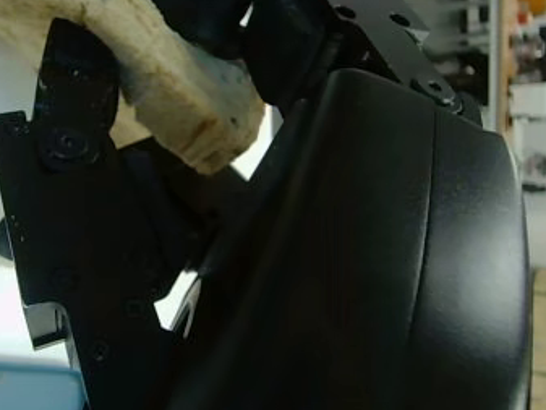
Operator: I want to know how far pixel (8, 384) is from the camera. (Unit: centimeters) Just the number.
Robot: 32.7
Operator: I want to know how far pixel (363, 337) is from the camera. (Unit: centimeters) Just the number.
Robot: 6.1
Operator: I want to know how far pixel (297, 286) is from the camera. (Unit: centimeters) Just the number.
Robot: 6.1
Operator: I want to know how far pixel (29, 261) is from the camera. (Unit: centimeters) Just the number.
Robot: 6.8
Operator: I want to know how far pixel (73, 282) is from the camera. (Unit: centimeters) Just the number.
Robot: 6.9
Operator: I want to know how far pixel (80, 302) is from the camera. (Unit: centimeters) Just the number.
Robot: 6.9
